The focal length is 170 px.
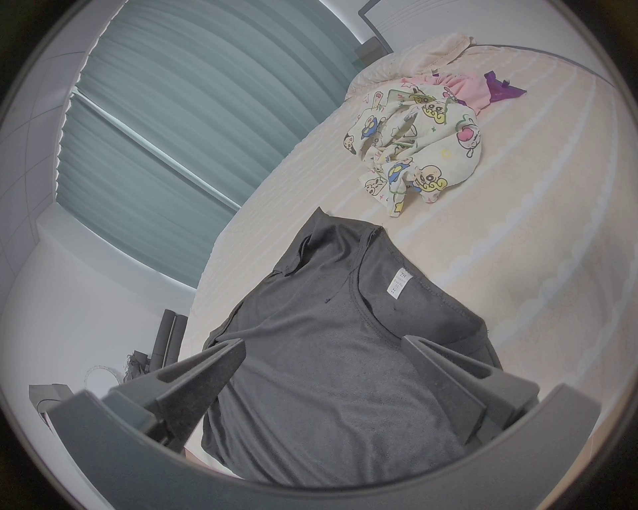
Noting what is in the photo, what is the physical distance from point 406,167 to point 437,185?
4.4 cm

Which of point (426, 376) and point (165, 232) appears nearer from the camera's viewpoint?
point (426, 376)

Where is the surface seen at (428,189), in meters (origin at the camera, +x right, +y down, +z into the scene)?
(0.135, -0.081, 0.181)

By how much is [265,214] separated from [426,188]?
0.61 m

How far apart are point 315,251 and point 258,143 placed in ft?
4.61

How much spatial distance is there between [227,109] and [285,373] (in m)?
1.66

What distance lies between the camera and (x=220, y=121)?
3.414ft

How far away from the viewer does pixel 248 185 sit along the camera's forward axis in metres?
1.47

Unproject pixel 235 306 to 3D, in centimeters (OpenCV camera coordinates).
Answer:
(-24.1, 14.9, 45.9)

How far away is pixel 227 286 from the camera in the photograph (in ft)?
1.93

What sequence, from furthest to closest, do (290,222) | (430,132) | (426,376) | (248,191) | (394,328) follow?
(248,191) > (290,222) > (430,132) > (394,328) > (426,376)

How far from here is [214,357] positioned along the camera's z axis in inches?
2.54

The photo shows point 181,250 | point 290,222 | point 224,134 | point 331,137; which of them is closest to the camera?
point 290,222

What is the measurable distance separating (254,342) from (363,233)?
0.937 feet

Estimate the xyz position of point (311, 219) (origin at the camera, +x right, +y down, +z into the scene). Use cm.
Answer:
(-1.3, -6.8, 32.7)

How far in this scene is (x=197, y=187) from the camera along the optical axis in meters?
1.35

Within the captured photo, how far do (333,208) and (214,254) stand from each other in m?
1.13

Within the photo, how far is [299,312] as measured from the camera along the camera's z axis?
0.864ft

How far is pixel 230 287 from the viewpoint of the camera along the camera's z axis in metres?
0.56

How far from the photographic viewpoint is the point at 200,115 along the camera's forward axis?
96.0cm

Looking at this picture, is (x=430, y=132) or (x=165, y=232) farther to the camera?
(x=165, y=232)

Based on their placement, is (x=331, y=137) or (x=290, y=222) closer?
(x=290, y=222)

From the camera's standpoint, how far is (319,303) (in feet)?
0.80
